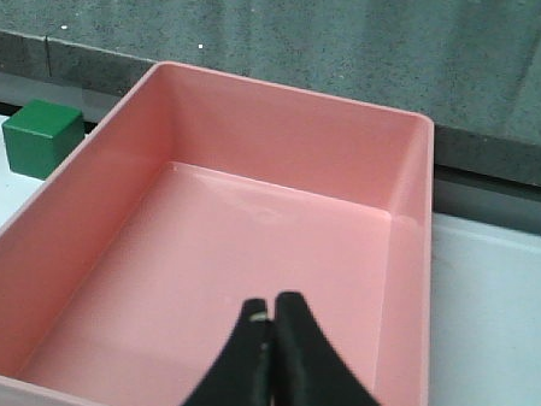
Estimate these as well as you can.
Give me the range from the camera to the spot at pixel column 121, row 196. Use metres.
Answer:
Somewhere near 0.474 m.
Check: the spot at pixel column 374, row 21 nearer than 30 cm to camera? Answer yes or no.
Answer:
No
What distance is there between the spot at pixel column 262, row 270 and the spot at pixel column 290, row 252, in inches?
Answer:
It comes to 1.3 in.
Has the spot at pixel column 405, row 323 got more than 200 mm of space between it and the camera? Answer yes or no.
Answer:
Yes
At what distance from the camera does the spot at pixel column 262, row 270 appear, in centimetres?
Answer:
Somewhere near 46.9 cm.
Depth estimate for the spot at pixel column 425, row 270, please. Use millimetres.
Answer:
Its depth is about 354 mm.
